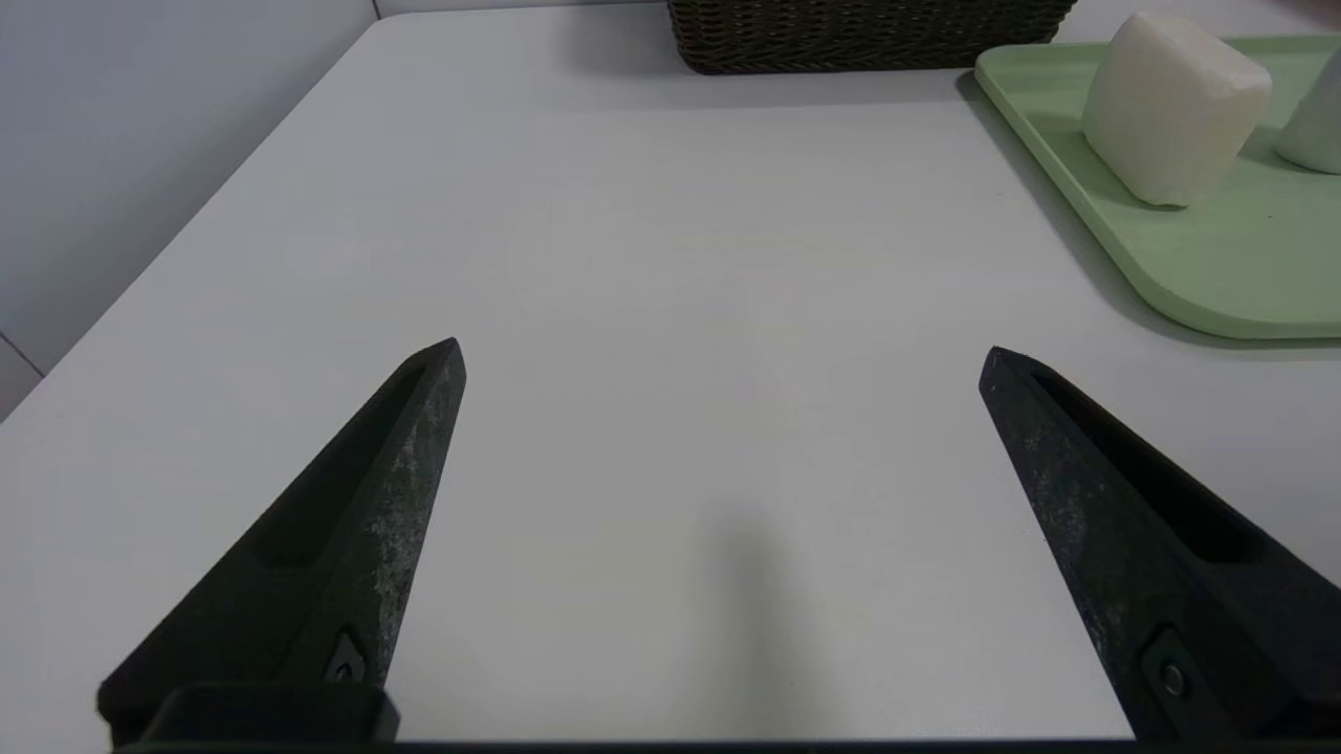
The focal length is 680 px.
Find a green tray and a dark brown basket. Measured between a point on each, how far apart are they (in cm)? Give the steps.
Green tray: at (1231, 260), depth ≈ 27.4 cm
Dark brown basket: at (738, 35), depth ≈ 40.5 cm
Gap across the image ≈ 24.7 cm
Depth gap = 40.5 - 27.4 = 13.1 cm
Distance = √(gap across the image² + depth gap²) = √(24.7² + 13.1²) = 28.0 cm
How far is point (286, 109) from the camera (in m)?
0.45
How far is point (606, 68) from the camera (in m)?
0.45
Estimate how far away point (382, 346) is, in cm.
25.9
